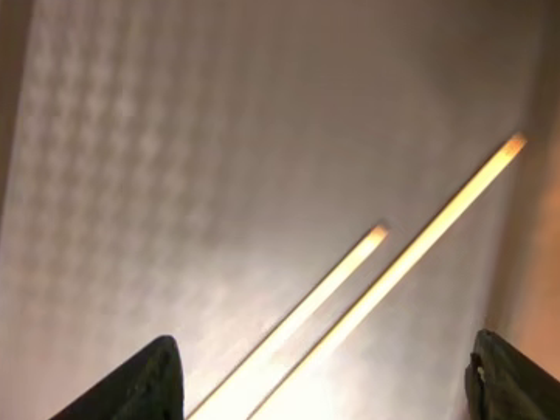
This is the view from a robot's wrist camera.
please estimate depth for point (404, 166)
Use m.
I'd say 0.252 metres.
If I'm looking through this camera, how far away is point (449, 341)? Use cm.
Its depth is about 25.4 centimetres.
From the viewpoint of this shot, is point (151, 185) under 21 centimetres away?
no
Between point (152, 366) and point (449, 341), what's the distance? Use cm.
Best guess: 20.2 centimetres.
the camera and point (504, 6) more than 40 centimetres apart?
no
